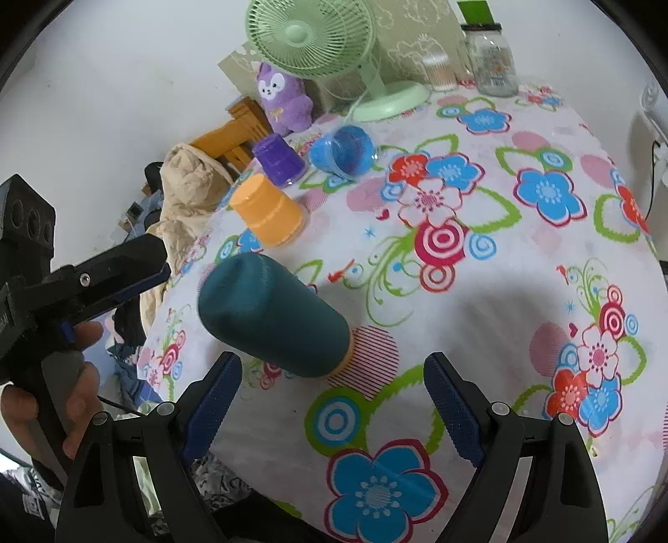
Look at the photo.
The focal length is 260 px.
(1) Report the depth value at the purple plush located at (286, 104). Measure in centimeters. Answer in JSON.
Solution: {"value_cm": 48.2}
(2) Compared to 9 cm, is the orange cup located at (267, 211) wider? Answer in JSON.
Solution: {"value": false}
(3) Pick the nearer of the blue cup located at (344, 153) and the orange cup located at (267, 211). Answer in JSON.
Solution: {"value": "orange cup"}
